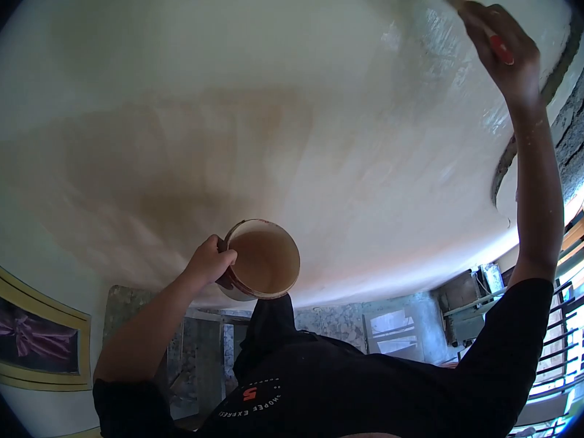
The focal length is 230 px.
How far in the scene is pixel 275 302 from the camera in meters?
0.76

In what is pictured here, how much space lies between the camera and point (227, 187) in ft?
1.61

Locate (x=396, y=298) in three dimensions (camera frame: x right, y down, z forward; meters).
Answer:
(1.086, 0.838, 2.056)

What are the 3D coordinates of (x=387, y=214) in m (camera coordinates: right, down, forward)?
(0.297, -0.013, 0.657)

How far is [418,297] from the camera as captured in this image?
2.05 metres

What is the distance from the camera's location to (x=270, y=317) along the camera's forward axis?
0.69 meters

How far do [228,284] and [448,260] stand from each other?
1437 millimetres

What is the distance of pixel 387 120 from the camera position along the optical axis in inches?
13.83

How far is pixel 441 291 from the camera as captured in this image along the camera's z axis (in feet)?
7.11

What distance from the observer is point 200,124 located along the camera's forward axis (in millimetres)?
339

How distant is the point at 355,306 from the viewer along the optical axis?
6.413ft

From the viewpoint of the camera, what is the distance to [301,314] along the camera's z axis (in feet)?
5.91

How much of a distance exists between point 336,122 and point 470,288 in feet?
7.76

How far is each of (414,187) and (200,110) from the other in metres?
0.54

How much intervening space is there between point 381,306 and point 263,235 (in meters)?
1.86

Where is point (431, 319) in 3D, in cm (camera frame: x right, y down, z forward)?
(149.8, 110.0, 189.8)
